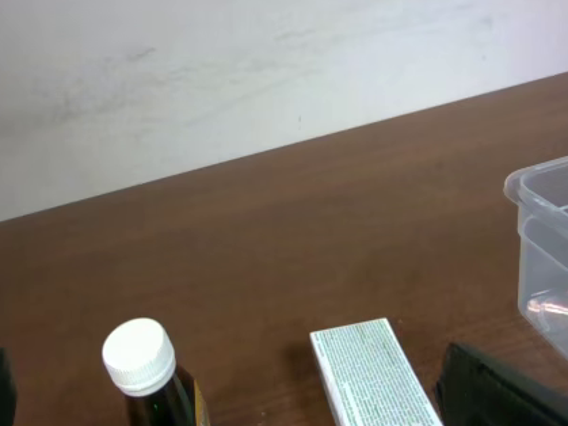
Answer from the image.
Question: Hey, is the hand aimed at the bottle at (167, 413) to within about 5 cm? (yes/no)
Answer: no

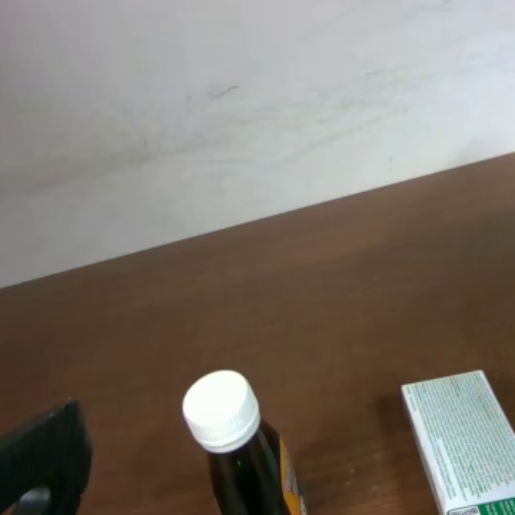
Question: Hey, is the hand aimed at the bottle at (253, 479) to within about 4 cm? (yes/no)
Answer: no

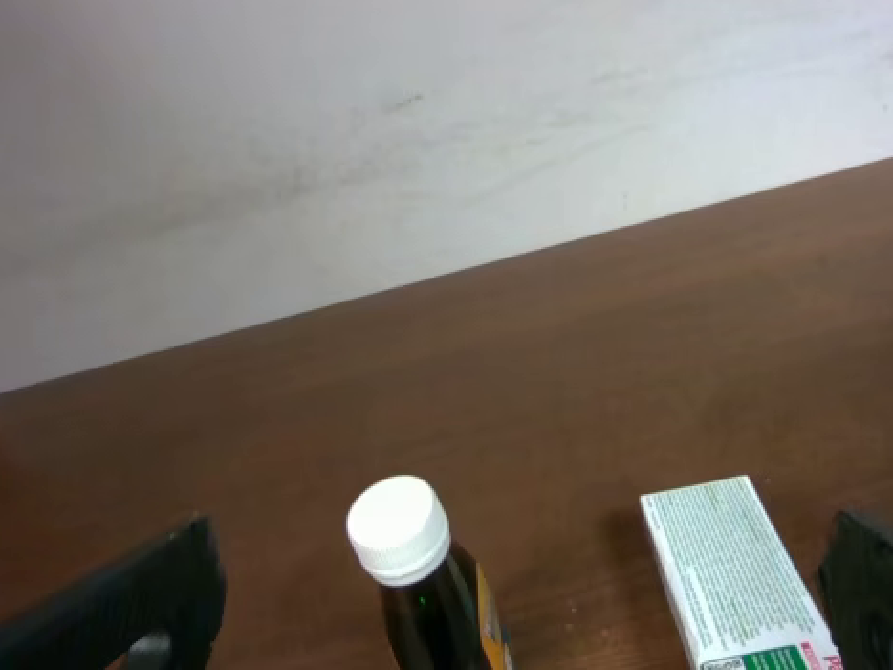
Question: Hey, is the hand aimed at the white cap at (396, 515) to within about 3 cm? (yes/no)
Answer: no

